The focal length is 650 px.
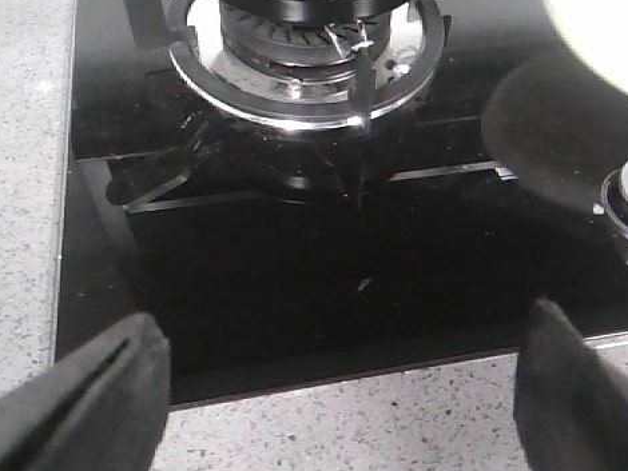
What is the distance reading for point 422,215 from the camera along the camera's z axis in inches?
13.83

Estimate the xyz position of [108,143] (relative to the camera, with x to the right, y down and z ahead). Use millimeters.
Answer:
(-115, -52, 380)

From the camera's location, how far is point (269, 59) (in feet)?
1.272

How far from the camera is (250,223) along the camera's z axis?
1.141 ft

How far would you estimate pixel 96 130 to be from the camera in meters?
0.386

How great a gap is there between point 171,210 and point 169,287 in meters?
0.047

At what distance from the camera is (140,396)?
9.9cm

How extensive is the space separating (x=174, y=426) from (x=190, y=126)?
176mm

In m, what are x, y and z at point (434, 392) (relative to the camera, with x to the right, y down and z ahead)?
(0.055, 0.072, 0.297)

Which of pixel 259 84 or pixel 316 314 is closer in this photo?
pixel 316 314

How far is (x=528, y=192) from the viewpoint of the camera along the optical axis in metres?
0.360

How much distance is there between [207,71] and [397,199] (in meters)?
0.140

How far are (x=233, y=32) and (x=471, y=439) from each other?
0.264 m

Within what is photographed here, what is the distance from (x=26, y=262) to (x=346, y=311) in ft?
0.528

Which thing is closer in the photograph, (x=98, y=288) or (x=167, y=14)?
(x=98, y=288)

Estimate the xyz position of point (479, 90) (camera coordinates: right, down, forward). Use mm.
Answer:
(104, -92, 408)

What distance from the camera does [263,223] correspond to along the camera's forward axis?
34.8 cm

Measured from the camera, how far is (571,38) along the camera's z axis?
315 millimetres

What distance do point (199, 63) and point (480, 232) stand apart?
0.645 feet

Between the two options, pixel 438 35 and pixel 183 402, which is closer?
pixel 183 402

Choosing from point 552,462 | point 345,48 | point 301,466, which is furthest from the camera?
point 345,48

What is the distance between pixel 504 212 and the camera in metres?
0.352

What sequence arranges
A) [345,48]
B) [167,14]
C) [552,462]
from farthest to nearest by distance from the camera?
[167,14], [345,48], [552,462]
